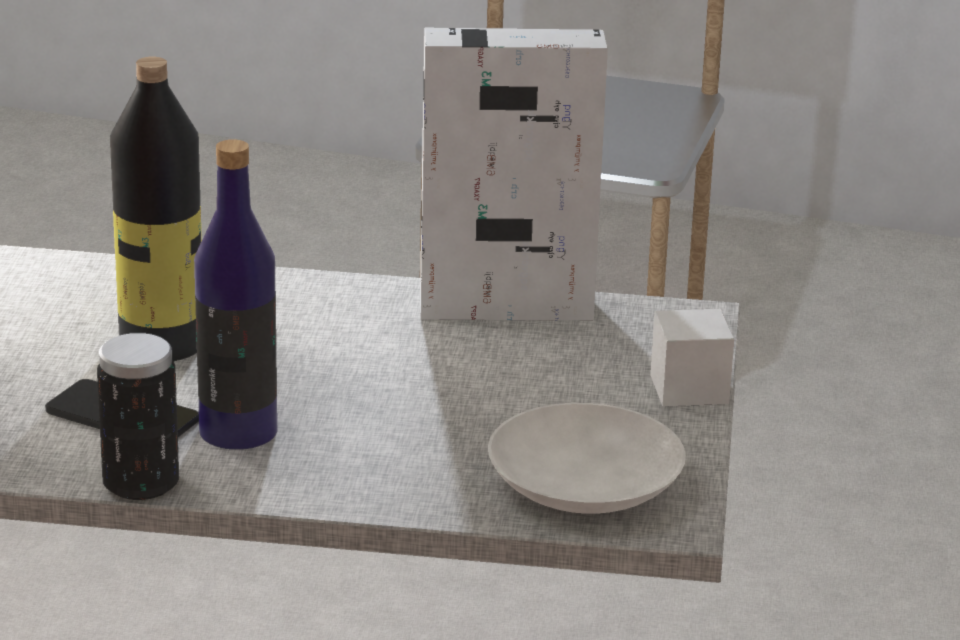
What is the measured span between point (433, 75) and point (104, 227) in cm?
235.1

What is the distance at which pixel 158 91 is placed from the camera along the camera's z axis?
2463 millimetres

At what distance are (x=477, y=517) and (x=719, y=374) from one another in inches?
13.00

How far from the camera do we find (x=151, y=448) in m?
2.300

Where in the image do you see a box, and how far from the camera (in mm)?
[511,173], 2592 mm

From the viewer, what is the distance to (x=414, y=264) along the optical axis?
184.38 inches

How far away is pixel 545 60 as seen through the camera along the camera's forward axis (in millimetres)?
2536

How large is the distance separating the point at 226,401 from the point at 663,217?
166.1cm

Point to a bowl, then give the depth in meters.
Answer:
(586,456), 2.411 meters

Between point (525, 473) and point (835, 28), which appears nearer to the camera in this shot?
point (525, 473)

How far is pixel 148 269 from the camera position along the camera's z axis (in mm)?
2519

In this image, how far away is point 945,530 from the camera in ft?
12.777

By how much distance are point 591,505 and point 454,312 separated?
0.446 meters

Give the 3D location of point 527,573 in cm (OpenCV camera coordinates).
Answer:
(7.1, 37.9, 375.6)

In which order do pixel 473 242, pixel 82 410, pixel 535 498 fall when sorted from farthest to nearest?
pixel 473 242 > pixel 82 410 > pixel 535 498

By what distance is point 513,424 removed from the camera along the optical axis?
240.2 centimetres

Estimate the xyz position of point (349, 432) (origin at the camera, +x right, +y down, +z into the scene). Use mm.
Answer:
(-127, 110, 2449)

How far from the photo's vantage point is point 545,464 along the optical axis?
2.396 meters
